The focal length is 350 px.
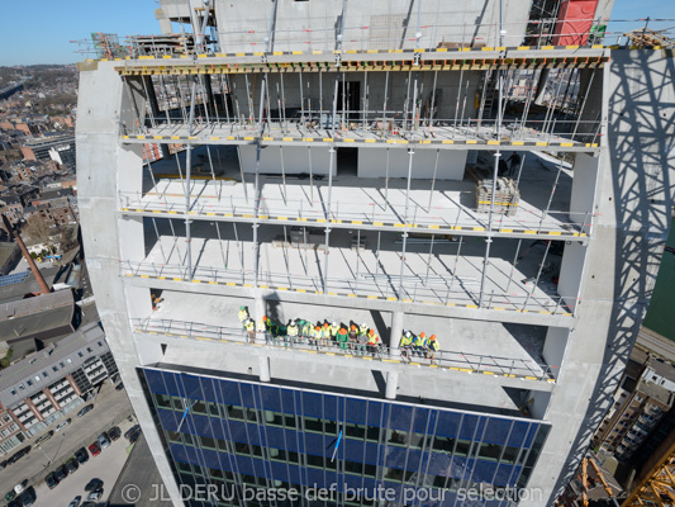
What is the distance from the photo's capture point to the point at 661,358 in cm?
4111

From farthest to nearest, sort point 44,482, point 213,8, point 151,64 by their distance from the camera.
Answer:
1. point 44,482
2. point 213,8
3. point 151,64

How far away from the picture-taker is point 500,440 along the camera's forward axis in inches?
546

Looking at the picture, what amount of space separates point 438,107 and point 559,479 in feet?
53.2

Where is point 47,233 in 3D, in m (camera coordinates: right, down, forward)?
(-58.03, -3.88, 68.82)

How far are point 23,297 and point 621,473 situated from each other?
77.0 meters

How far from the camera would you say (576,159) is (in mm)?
11611

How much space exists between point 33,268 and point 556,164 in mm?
65298

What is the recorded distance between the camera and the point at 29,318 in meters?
47.9

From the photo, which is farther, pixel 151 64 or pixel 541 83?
pixel 541 83

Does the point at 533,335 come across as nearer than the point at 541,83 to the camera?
Yes

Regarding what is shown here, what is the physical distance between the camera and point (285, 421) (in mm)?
15287

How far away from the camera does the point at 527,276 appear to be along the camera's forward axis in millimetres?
13527

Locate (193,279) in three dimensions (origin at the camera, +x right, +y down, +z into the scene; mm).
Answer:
(-5467, 990, 13124)

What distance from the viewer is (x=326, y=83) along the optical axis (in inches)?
546

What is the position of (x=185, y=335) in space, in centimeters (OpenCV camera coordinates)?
(-618, 333, 1409)

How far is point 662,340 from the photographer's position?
4504cm

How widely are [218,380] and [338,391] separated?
512 centimetres

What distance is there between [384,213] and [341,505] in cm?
1470

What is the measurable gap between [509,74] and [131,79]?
13.0 m

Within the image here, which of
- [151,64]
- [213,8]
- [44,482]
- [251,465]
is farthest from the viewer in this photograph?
[44,482]

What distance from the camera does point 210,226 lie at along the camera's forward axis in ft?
56.1

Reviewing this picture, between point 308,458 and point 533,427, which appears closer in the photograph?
point 533,427
